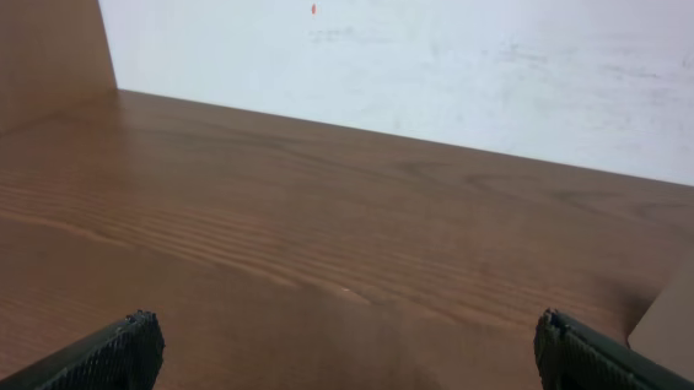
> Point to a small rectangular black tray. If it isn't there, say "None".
None
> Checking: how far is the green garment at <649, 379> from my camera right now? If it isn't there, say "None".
None
> Depth-wise, which is further back, the pale wall at <440, 45> or the spot at <601, 308>? If it isn't there, say "None".
the pale wall at <440, 45>
